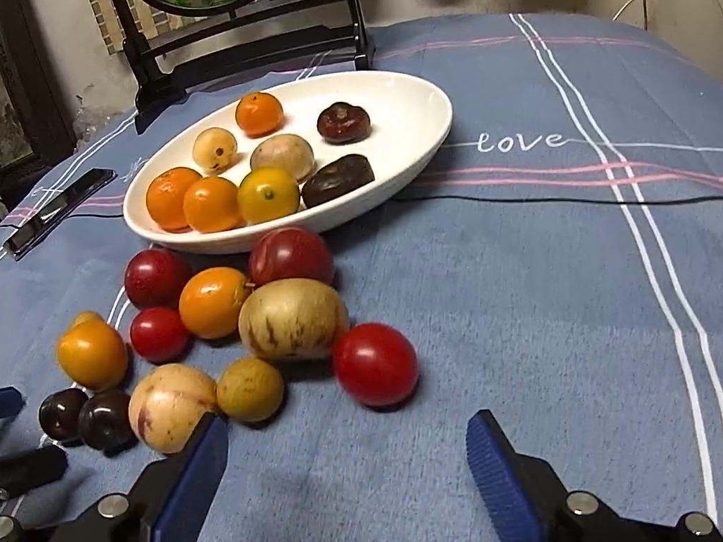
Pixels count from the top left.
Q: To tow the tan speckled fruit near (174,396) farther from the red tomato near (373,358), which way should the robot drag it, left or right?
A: left
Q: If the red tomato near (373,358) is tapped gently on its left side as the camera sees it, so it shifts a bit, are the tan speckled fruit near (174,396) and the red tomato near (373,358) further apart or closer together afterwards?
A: further apart
